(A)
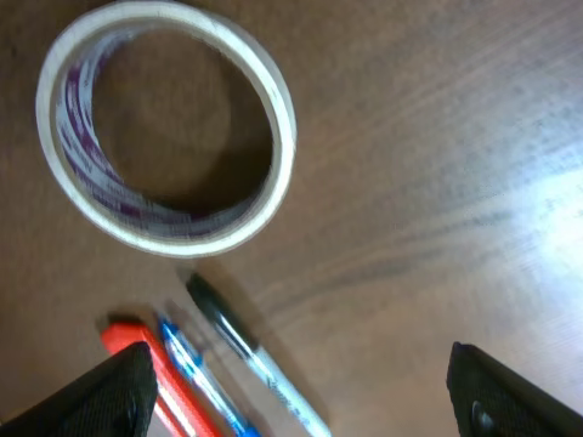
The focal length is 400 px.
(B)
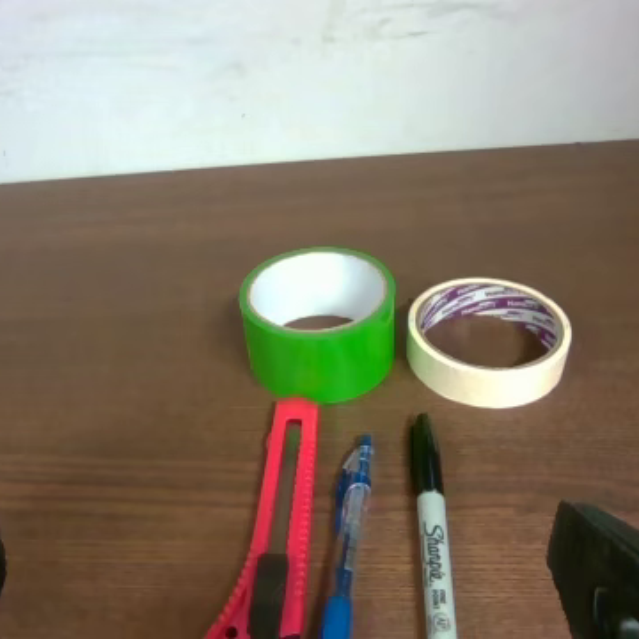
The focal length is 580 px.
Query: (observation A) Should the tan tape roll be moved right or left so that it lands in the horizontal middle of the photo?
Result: Right.
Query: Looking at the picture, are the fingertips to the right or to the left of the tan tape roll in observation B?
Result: Left.
